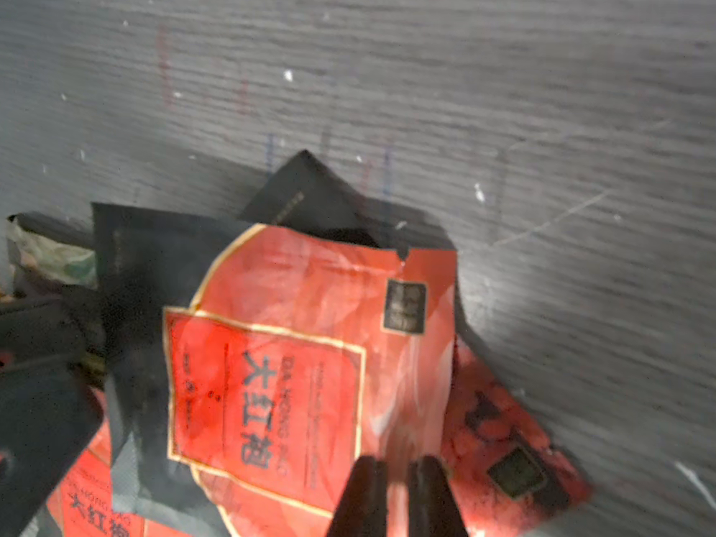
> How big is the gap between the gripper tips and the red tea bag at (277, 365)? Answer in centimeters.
Around 3.4 cm.
